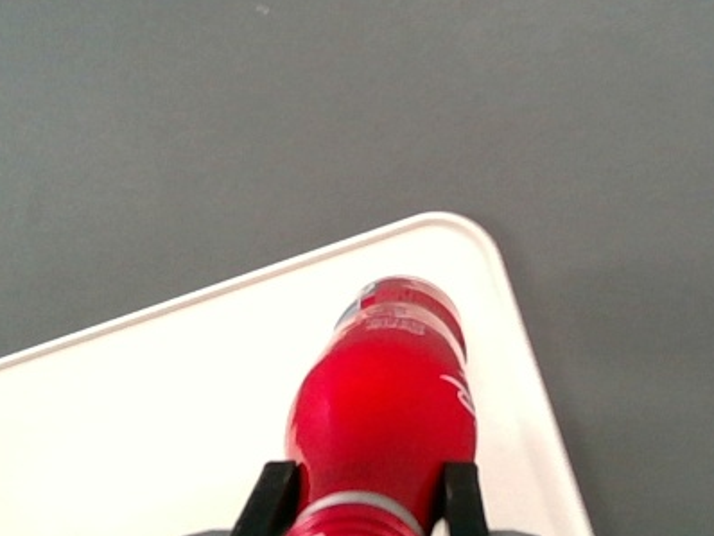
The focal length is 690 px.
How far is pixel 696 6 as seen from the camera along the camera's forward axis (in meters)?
0.333

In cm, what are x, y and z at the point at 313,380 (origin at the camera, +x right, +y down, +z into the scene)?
(-1.0, 2.7, 16.8)

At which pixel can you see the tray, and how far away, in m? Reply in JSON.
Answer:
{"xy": [128, 432], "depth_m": 0.417}

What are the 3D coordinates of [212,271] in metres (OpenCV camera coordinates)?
(-0.081, 0.002, 0.398)

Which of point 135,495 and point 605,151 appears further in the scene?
point 135,495

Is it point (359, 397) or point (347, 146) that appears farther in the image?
point (347, 146)

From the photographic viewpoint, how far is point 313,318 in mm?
388

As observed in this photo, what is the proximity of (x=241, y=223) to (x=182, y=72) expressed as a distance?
0.089m

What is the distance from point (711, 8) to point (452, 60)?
0.131 meters

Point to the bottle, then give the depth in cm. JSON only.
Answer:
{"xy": [381, 416], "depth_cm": 14.7}

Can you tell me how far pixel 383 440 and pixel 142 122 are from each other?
0.307m

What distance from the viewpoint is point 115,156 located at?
1.315 feet

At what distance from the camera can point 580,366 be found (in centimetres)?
36.6

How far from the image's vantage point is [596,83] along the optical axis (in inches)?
13.66

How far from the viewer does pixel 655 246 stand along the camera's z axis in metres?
0.351

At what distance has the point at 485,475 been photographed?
1.247 ft

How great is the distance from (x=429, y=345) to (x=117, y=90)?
11.50 inches

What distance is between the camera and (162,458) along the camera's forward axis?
16.34 inches

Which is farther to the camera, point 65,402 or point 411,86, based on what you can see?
point 65,402
